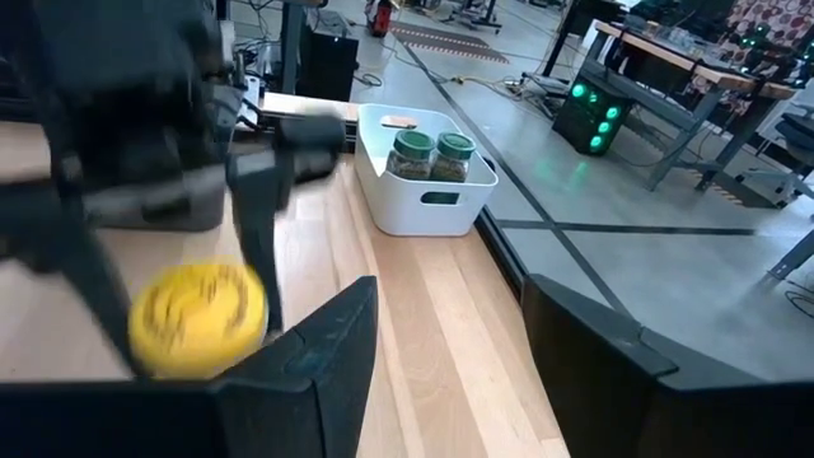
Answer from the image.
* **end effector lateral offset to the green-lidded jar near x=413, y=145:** 3 millimetres left
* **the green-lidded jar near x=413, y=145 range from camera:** 438 millimetres
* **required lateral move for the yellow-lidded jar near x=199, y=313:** left
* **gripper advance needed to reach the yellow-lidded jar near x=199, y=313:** 39 millimetres
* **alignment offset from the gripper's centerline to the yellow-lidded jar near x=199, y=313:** 89 millimetres left; 28 millimetres down
